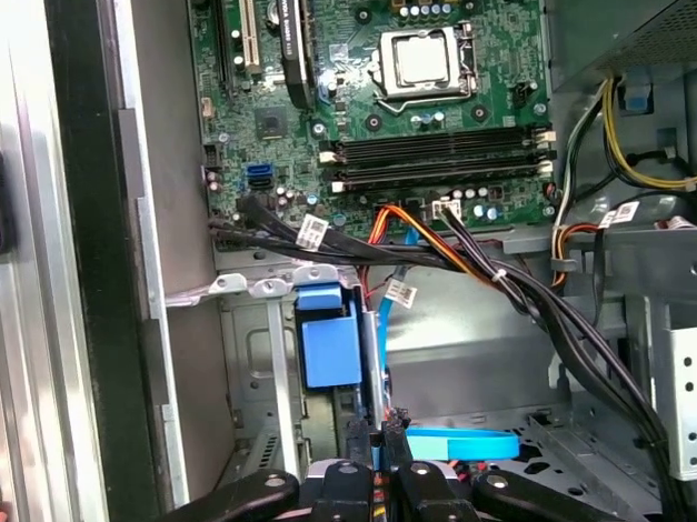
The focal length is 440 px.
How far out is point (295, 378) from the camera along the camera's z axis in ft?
0.585

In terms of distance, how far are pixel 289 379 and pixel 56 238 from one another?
9.93 inches

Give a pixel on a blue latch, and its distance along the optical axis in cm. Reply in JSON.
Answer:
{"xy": [326, 345], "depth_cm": 17.1}

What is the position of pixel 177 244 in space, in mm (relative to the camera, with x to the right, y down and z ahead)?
(-91, -9, 233)

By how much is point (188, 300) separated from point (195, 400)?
0.095 metres

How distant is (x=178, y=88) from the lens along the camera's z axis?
0.876 ft

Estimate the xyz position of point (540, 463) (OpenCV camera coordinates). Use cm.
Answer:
(12.0, 12.6, 27.0)

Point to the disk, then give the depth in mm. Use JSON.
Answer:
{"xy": [376, 368], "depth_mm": 183}

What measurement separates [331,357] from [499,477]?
7.9cm

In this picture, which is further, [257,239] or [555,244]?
[555,244]

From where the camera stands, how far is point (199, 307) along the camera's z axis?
0.910 feet

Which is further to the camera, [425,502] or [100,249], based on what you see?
[100,249]

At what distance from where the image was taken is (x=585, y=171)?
319 millimetres

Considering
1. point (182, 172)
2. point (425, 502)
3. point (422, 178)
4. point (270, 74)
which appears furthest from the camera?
point (270, 74)

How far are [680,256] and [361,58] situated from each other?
0.227m

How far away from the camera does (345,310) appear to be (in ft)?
0.600

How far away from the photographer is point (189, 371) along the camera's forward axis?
242 mm

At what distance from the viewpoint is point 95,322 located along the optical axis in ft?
0.498

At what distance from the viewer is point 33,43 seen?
12.61 inches
